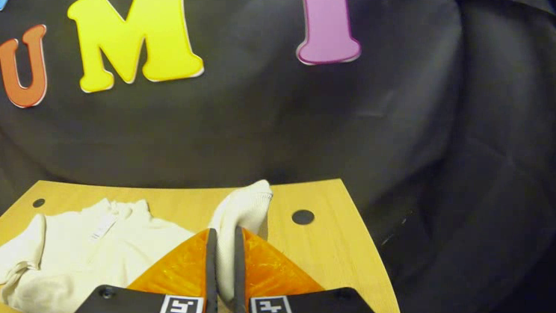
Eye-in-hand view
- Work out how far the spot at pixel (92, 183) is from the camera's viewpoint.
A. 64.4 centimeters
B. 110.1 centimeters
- A
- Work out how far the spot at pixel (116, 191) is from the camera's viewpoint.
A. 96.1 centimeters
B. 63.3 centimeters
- B
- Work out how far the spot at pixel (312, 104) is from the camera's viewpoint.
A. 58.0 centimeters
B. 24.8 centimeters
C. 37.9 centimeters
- A
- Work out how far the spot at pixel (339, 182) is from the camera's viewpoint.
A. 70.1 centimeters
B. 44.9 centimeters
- A
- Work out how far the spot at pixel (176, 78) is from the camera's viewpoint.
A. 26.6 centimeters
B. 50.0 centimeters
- B
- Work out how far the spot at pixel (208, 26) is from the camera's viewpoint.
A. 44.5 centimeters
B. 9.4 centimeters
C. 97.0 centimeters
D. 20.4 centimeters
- A
